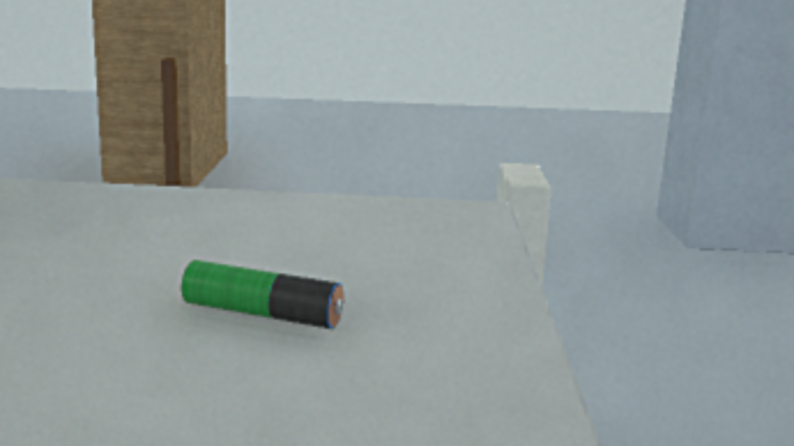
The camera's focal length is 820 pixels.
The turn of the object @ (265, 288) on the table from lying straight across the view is 16 degrees.
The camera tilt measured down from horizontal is 19 degrees.
